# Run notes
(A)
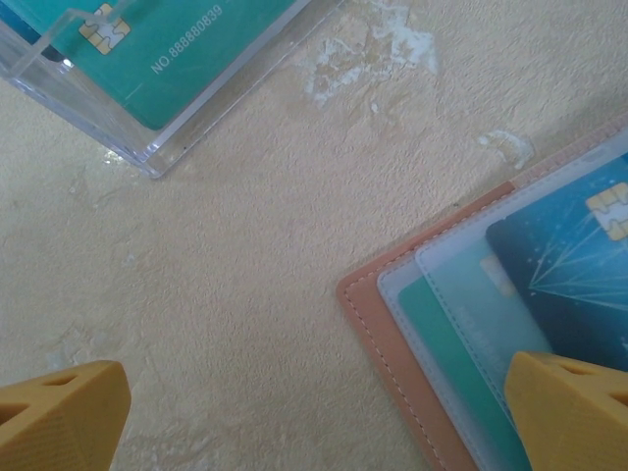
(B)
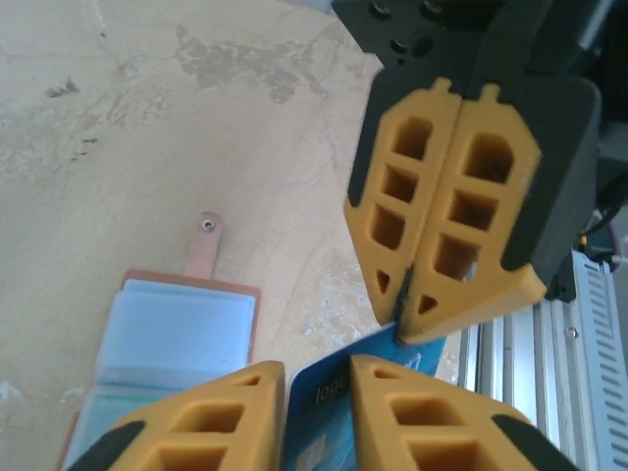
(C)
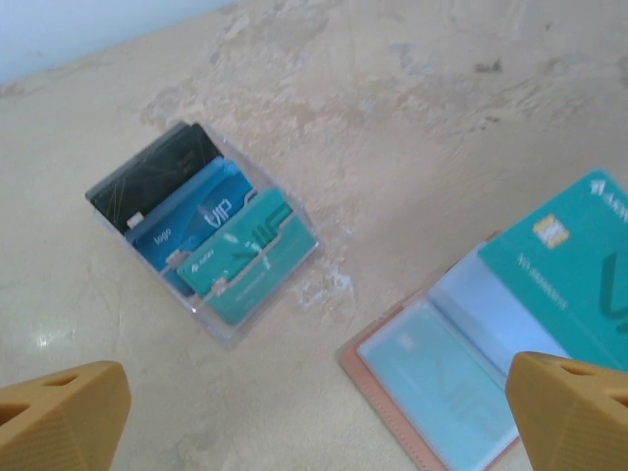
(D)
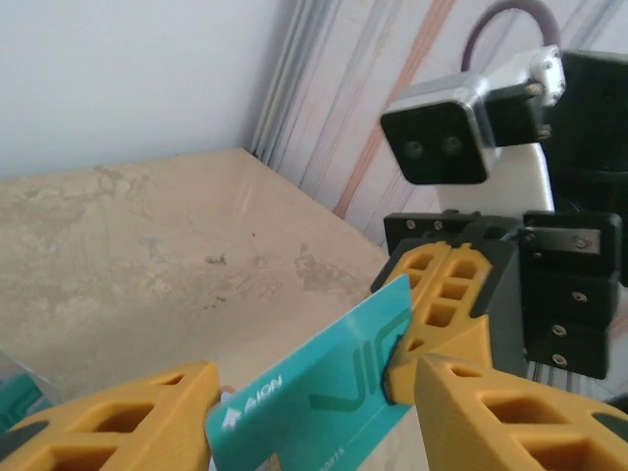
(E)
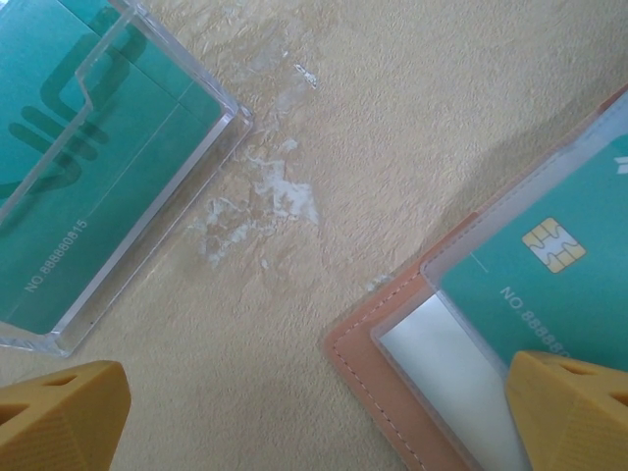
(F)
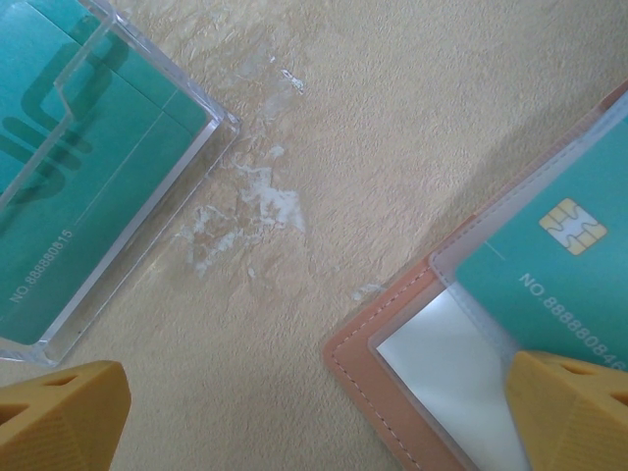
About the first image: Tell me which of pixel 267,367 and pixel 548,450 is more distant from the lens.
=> In terms of distance to the camera, between pixel 267,367 and pixel 548,450 the larger belongs to pixel 267,367.
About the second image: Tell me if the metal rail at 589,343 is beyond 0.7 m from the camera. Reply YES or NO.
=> NO.
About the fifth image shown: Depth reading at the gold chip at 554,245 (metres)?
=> The z-distance from the camera to the gold chip at 554,245 is 0.090 m.
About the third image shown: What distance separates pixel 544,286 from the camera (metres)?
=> From the lens, pixel 544,286 is about 0.148 m away.
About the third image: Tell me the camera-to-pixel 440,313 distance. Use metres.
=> The camera sees pixel 440,313 at a depth of 0.260 m.
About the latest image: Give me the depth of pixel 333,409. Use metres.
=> The depth of pixel 333,409 is 0.106 m.
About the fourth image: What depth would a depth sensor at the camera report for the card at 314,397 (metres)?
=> The range from the camera to the card at 314,397 is 0.105 m.
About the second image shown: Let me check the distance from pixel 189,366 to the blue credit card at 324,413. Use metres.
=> A straight line from pixel 189,366 to the blue credit card at 324,413 would be 0.197 m long.
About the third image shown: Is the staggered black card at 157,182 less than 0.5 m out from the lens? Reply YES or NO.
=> YES.
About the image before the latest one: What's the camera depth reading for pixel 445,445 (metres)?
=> Pixel 445,445 appears at a camera distance of 0.099 m.
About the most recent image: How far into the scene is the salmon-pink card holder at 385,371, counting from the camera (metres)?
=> Looking through the camera, the salmon-pink card holder at 385,371 is about 0.105 m away.
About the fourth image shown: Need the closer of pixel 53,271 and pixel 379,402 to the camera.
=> Between pixel 379,402 and pixel 53,271, the nearer to the camera turns out to be pixel 379,402.
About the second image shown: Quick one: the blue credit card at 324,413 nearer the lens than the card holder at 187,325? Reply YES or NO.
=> YES.
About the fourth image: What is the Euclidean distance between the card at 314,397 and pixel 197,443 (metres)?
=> Taking depth into account, the card at 314,397 and pixel 197,443 are 0.036 m apart.
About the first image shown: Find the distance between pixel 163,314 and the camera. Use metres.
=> Pixel 163,314 sits 0.126 m from the camera.
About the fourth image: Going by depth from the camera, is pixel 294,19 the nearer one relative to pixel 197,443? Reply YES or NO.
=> NO.
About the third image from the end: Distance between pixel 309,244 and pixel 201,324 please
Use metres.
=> The straight-line distance between pixel 309,244 and pixel 201,324 is 0.267 m.
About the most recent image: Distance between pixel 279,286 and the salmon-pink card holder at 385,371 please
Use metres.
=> In the real scene, pixel 279,286 and the salmon-pink card holder at 385,371 are separated by 0.039 m, point to point.
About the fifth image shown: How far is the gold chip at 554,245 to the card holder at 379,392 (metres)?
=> Measured in 3D, the distance from the gold chip at 554,245 to the card holder at 379,392 is 0.059 m.
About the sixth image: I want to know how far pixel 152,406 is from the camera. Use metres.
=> The z-distance from the camera to pixel 152,406 is 0.119 m.
